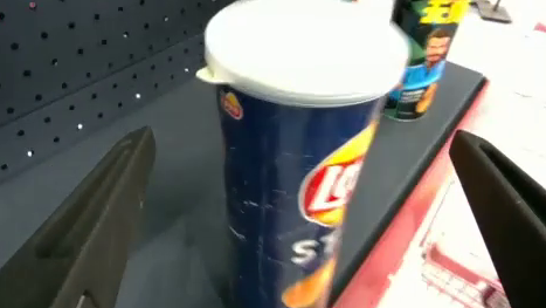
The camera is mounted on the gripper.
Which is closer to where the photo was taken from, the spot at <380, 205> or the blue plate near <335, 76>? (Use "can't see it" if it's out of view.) can't see it
Estimate the camera's range to the can near <289, 233>. A rough figure will do. (Use "can't see it" if it's out of view.) 16 centimetres
How far away from the viewer does the spot at <116, 125> sit? A rough figure will do. 41 centimetres
